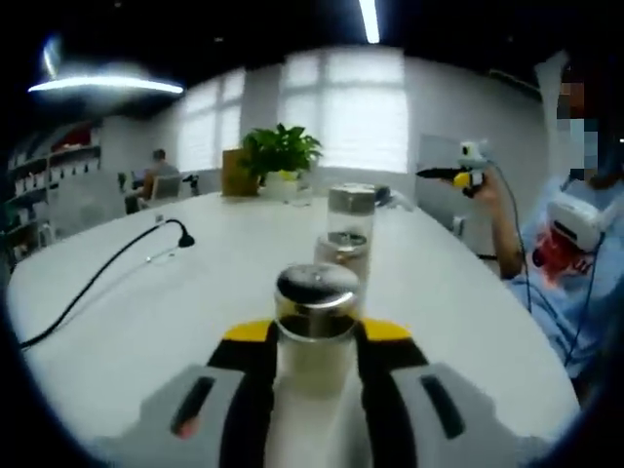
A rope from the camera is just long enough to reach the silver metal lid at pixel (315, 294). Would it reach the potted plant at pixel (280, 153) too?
No.
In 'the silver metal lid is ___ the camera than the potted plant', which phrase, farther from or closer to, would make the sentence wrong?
Farther from.
